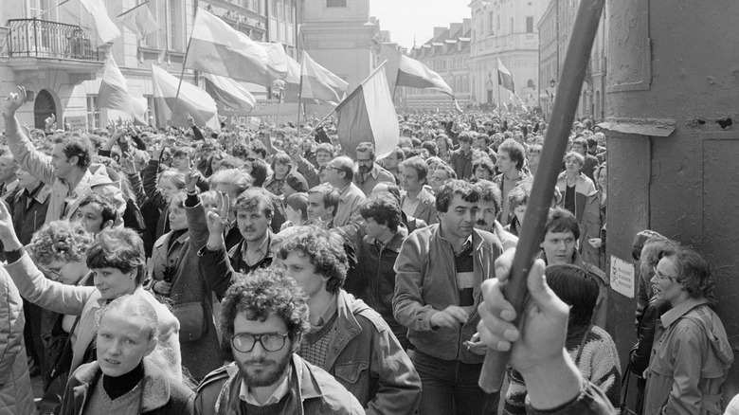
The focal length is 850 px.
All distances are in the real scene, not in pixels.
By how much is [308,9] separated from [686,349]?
6029 centimetres

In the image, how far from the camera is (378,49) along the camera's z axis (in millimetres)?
71812

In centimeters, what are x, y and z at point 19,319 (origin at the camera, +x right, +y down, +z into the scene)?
(-176, 57, 430)

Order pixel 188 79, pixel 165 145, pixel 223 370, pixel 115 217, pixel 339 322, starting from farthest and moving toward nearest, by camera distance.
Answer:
pixel 188 79, pixel 165 145, pixel 115 217, pixel 339 322, pixel 223 370

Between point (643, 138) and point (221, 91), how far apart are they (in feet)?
47.8

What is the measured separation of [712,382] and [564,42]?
4898 centimetres

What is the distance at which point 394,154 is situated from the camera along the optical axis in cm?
1188

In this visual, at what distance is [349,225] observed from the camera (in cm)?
626

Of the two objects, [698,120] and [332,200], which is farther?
[332,200]

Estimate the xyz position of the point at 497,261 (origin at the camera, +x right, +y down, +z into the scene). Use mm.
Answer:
(285, 121, 1894)

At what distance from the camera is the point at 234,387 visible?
306cm

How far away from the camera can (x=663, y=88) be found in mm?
4414

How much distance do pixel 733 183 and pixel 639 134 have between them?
1.93ft

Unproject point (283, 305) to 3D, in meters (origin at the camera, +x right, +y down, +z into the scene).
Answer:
(-0.31, 0.36, 3.09)

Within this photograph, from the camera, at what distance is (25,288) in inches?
174

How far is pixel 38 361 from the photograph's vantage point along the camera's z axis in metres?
6.21

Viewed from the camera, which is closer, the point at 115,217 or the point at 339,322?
the point at 339,322

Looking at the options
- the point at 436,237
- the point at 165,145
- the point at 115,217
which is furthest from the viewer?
the point at 165,145

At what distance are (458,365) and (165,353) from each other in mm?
1895

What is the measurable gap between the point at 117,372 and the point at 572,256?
118 inches

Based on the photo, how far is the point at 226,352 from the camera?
4965 millimetres

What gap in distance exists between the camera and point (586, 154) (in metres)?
11.7
